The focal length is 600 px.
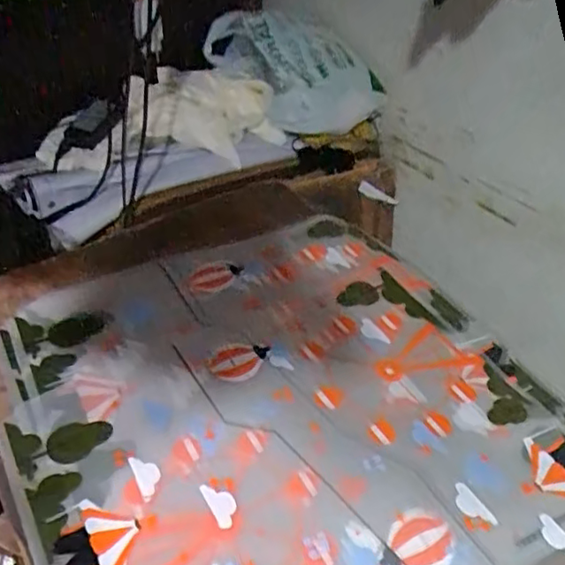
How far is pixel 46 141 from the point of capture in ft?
3.658

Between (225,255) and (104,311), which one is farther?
(225,255)

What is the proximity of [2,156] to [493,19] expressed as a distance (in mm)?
937

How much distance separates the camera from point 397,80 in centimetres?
124.0

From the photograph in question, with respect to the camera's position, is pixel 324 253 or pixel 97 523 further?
pixel 324 253

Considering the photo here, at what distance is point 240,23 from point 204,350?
0.692 meters

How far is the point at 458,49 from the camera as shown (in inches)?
44.82

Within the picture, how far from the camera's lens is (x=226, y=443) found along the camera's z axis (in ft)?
2.283

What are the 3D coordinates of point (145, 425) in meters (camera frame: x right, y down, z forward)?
(-0.161, 0.168, 0.701)

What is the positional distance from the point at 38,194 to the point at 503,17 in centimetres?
84.8

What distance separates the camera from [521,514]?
0.652m

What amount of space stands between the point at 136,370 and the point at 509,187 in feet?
2.564

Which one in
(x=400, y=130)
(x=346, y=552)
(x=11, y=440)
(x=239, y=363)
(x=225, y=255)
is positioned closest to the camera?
(x=346, y=552)

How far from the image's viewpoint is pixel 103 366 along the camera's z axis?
76.9 centimetres

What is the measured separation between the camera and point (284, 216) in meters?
1.139

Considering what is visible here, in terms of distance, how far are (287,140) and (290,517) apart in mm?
795

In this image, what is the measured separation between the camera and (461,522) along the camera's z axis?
0.634m

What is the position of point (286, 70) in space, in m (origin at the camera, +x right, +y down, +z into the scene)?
(0.007, -0.436, 1.239)

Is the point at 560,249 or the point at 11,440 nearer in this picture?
the point at 11,440

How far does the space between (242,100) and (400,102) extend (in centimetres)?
33.0

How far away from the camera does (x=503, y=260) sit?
1.162 metres

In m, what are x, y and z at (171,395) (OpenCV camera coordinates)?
(-0.137, 0.140, 0.738)

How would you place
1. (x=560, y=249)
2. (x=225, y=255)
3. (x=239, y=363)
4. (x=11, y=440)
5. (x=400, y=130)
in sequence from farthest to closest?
(x=400, y=130) > (x=560, y=249) > (x=225, y=255) > (x=239, y=363) > (x=11, y=440)
